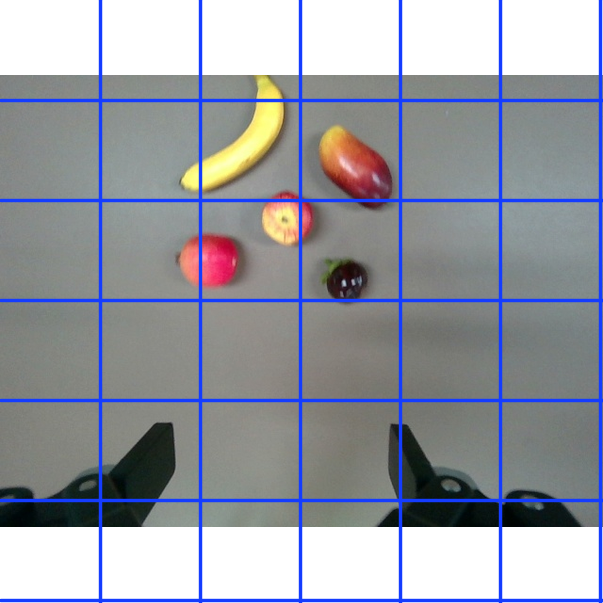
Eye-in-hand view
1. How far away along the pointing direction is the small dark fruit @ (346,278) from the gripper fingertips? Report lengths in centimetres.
34.5
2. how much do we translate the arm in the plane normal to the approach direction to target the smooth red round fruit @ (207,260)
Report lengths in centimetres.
left: 12.0, then up: 9.2
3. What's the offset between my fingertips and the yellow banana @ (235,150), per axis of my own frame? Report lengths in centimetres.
left: 8.2, then up: 23.9, then forward: 34.4
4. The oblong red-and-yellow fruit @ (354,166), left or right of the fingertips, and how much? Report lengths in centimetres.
right: 7.4
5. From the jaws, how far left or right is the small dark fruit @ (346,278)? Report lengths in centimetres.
right: 6.7
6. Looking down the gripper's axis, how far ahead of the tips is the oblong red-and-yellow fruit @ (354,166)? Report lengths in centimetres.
32.0
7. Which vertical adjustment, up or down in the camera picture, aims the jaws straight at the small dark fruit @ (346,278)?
up
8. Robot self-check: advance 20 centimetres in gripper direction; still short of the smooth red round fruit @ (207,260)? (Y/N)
Y.
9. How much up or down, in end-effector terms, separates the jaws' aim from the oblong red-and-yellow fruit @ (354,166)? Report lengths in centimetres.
up: 21.1
